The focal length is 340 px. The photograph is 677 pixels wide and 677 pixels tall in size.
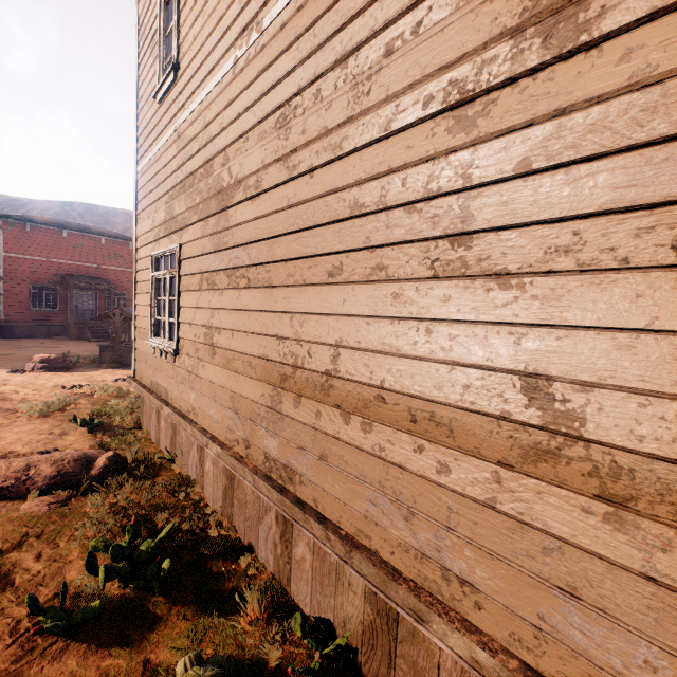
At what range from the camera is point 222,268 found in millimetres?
3678

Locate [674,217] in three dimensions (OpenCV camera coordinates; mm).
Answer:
(1116, -403, 1125)

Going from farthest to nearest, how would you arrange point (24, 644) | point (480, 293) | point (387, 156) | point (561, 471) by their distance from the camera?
point (24, 644)
point (387, 156)
point (480, 293)
point (561, 471)

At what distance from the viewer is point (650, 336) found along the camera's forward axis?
1.17m

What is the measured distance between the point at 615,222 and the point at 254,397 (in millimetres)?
2835

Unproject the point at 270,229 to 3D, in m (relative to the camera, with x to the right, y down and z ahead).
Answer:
(-0.60, -0.96, 2.97)

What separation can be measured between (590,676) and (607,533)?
0.58m

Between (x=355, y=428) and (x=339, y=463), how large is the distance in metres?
0.31

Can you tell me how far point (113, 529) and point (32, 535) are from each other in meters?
0.77

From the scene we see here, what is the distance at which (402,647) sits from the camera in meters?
2.09

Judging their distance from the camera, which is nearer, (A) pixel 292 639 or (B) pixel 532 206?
(B) pixel 532 206

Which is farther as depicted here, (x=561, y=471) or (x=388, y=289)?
(x=388, y=289)

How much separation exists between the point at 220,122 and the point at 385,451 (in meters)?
3.82

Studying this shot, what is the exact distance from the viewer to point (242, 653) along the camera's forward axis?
2420 mm

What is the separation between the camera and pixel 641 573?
118 cm

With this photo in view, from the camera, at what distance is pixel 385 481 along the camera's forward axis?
203 centimetres

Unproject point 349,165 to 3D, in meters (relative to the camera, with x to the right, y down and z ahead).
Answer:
(0.07, -1.15, 2.24)

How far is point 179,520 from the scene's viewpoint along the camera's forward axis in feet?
12.9

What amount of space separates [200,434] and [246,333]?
58.9 inches

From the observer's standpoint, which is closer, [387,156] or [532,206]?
[532,206]

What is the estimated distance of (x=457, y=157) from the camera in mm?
1688

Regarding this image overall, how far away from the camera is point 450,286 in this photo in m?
1.72

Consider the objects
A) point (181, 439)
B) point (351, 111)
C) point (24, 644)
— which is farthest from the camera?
point (181, 439)
